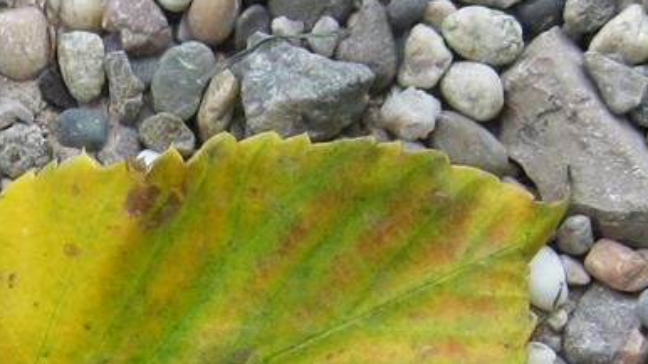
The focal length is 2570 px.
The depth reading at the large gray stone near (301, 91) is thirty-nine centimetres.
